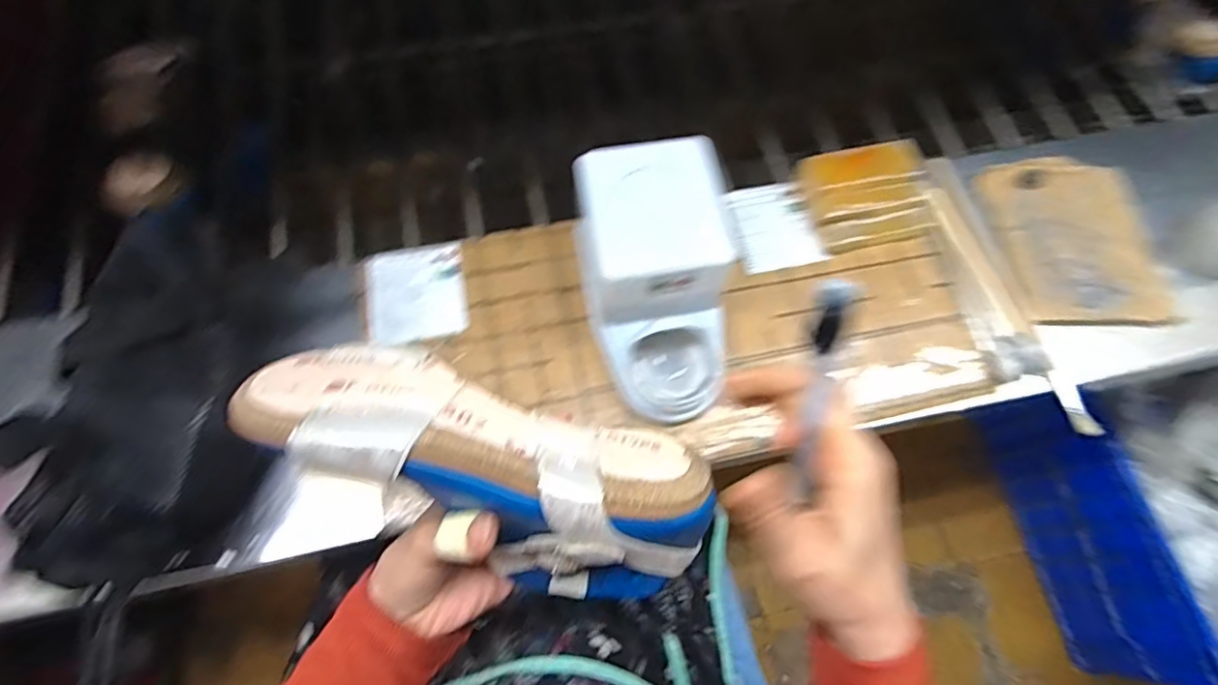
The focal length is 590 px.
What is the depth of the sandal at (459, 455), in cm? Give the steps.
Endpoints: (237, 389), (701, 548)
Actual size ≈ 24.3 cm
Size in pixels = √((701 - 237)² + (548 - 389)²) = 490 px
Distance from the camera = focal length · actual size / size in pixels = 590 · 24.3 / 490 = 29.3 cm
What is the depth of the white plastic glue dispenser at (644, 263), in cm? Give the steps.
Endpoints: (644, 141), (682, 423)
Actual size ≈ 21.7 cm
Size in pixels = √((682 - 644)² + (423 - 141)²) = 285 px
Distance from the camera = focal length · actual size / size in pixels = 590 · 21.7 / 285 = 44.9 cm
